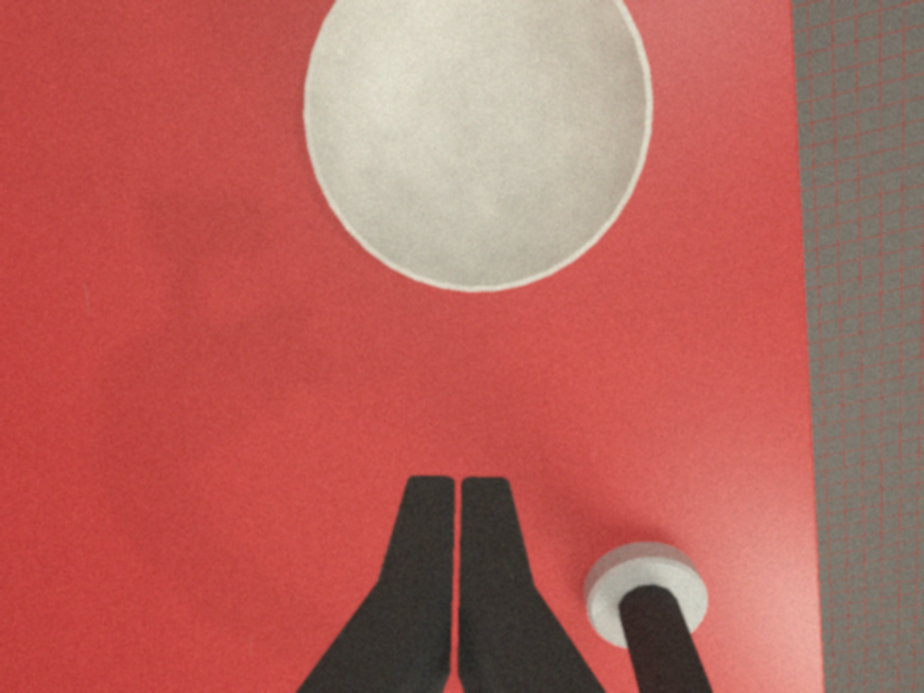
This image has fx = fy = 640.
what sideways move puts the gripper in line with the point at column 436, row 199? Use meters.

Roughly 0.017 meters left.

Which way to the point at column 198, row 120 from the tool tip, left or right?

Left, that's it.

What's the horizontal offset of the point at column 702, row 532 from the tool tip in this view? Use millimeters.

It's 178 millimeters right.

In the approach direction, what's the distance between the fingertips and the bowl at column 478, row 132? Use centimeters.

30.4 centimeters ahead.

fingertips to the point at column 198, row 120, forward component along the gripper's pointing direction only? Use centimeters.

31.0 centimeters along the approach axis.

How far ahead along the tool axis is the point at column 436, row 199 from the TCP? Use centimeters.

30.1 centimeters.

